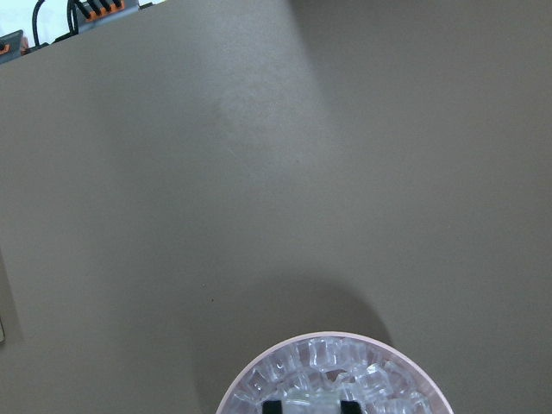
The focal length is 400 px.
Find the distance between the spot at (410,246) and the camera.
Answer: 418 mm
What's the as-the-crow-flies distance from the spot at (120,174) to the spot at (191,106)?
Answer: 110 mm
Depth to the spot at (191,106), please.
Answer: 450 mm
